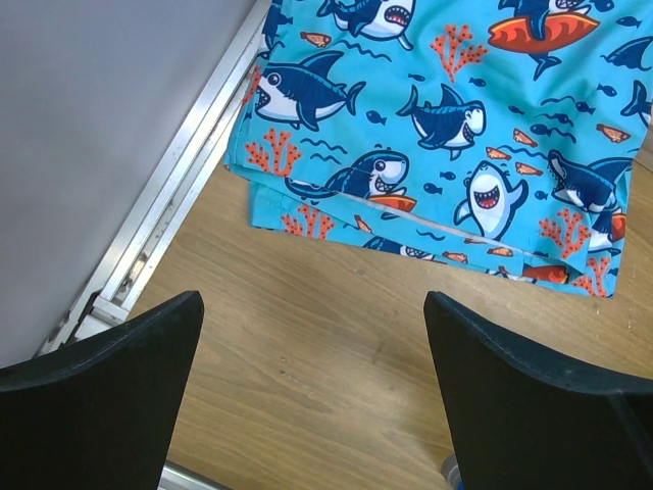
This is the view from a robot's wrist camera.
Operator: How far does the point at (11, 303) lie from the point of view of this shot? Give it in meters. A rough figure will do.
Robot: ~0.25m
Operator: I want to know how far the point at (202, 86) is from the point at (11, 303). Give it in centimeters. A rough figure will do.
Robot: ~20cm
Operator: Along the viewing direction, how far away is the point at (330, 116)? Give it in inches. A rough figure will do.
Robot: ~12in
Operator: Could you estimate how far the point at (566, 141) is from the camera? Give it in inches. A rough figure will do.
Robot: ~13in
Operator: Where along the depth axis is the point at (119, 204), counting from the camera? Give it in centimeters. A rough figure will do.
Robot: ~31cm
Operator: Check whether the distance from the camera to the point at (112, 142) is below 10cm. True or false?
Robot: false
